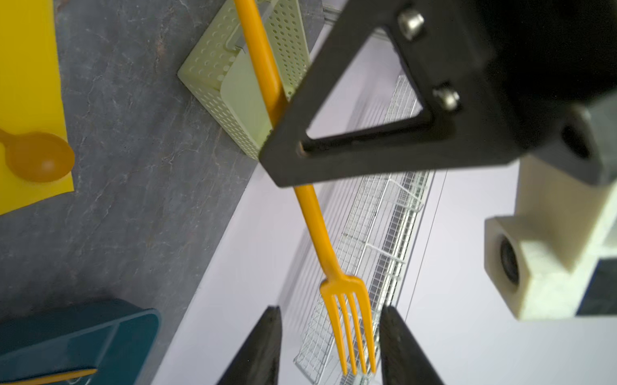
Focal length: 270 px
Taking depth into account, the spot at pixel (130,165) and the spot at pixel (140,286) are 20.5 centimeters apart.
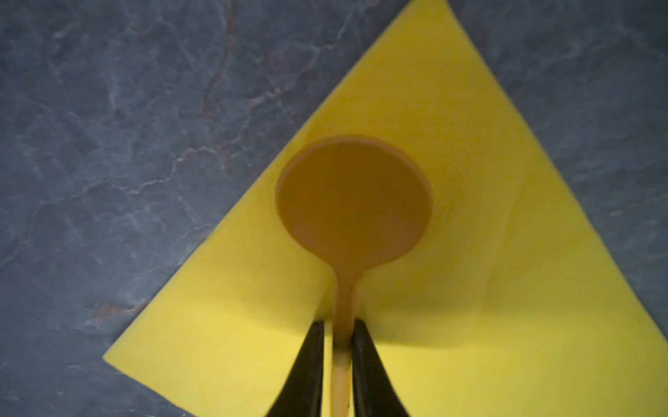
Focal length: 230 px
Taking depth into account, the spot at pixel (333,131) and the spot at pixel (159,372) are 15.4 centimeters apart.
